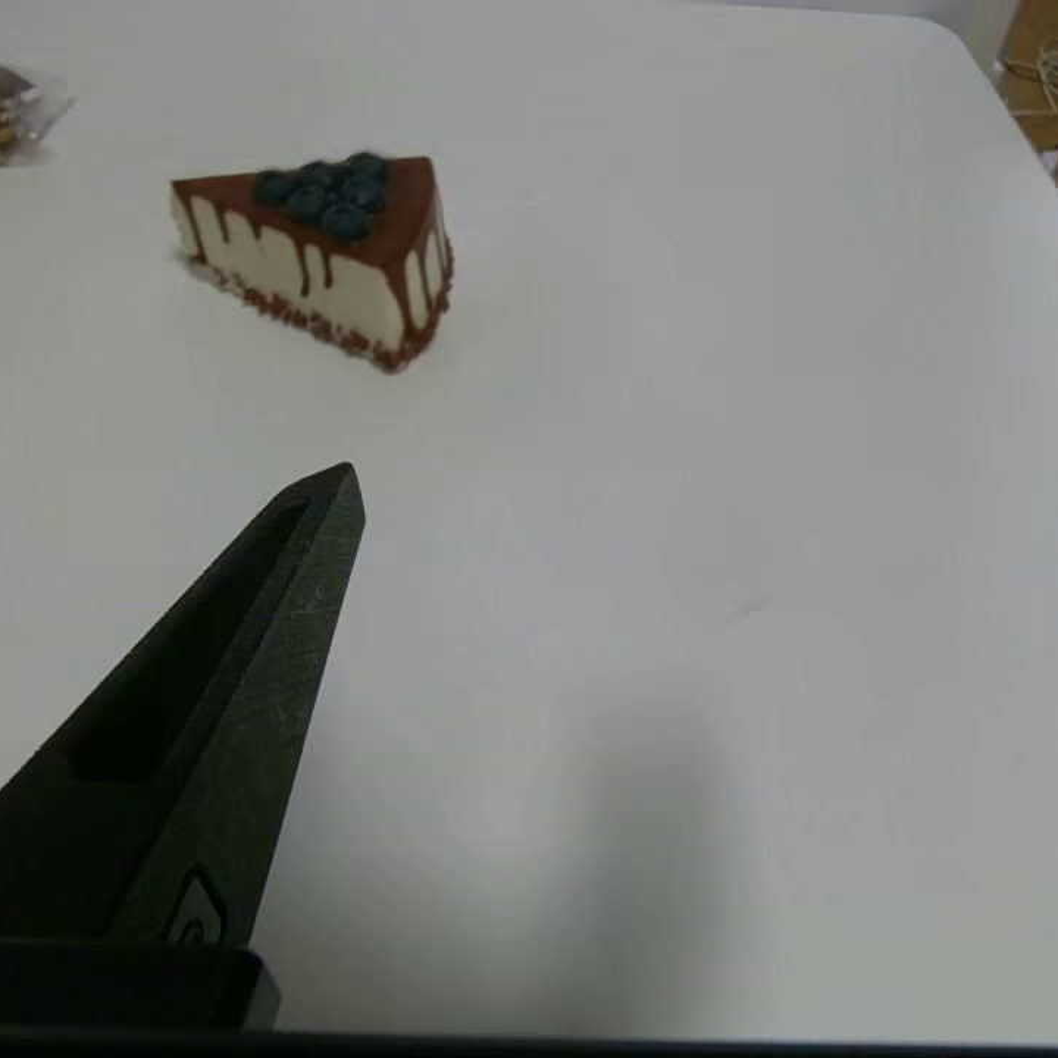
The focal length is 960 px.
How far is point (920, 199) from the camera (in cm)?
45.0
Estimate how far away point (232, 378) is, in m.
0.332
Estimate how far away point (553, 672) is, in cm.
27.7
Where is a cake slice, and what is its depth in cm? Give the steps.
Pixel: (315, 237)
Edge pixels: (302, 168), (327, 341)
Span in the image = √((327 - 302)² + (341 - 168)²) = 175 px
Actual span ≈ 5.8 cm
Depth = focal length × actual span / span in the image = 960 × 5.8 / 175 = 31.8 cm
